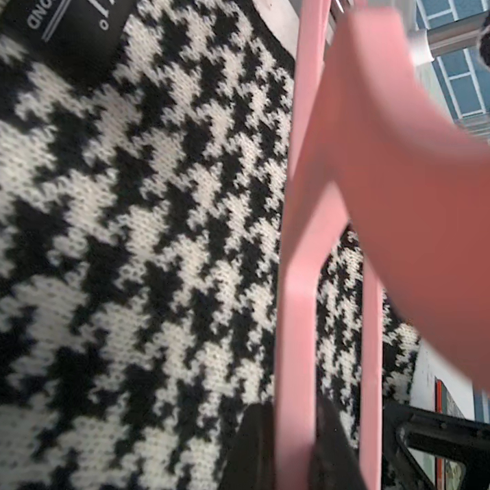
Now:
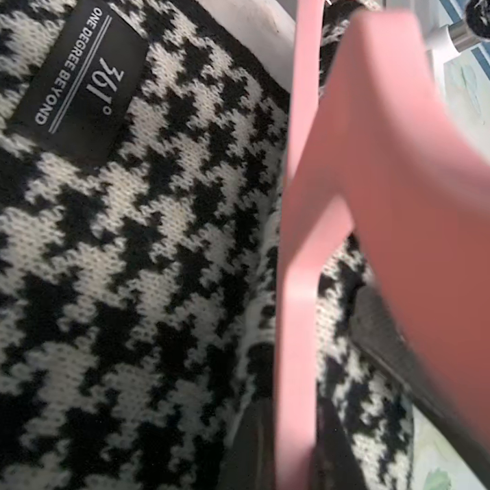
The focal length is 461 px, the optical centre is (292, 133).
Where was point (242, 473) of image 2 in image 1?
on the gripper
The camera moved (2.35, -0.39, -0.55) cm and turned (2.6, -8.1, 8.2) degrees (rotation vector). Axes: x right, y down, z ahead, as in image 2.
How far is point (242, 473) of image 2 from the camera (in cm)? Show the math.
Match in image 1: it moves with the camera, so can't triangulate
Depth by eye ≈ 7.1 cm
